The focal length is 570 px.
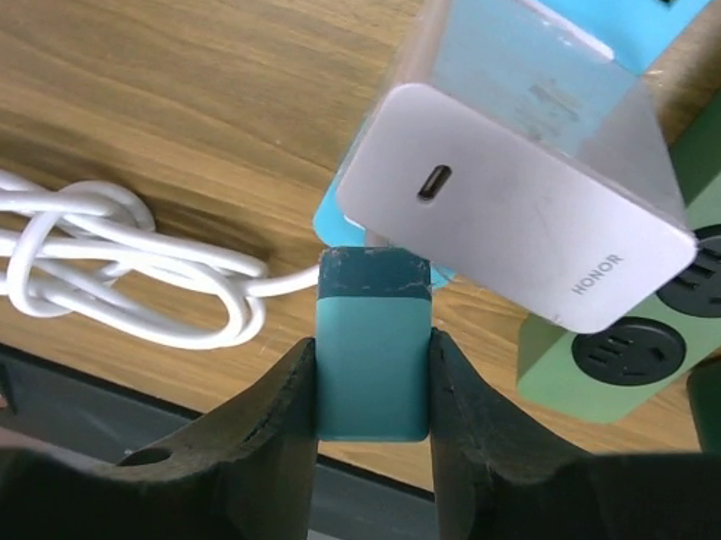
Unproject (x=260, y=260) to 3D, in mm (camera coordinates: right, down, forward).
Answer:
(-42, -4, 246)

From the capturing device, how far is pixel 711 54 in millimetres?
144

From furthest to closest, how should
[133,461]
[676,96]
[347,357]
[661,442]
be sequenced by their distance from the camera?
[661,442], [676,96], [347,357], [133,461]

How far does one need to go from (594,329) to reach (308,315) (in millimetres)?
182

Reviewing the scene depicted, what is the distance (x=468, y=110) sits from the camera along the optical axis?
80 millimetres

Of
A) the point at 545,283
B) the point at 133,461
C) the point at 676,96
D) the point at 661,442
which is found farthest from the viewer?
the point at 661,442

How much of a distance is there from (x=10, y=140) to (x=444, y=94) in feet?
0.71

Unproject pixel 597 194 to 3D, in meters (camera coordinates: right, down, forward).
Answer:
(0.036, -0.011, 0.083)

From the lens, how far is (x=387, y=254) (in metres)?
0.13

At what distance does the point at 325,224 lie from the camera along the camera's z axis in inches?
6.99

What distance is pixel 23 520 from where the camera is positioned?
0.03 meters

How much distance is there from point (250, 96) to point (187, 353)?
18.0cm

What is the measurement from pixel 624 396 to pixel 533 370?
0.116ft

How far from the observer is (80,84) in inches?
8.02

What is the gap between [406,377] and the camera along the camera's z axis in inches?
5.01

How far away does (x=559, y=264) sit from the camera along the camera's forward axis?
0.307 ft

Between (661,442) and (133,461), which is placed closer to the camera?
(133,461)

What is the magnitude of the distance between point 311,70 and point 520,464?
143mm

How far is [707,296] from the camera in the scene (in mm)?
163

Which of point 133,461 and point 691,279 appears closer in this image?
point 133,461

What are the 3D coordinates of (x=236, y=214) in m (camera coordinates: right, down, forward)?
(-0.050, -0.022, 0.233)

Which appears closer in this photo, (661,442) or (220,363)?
(661,442)

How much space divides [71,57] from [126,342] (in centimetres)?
18.1
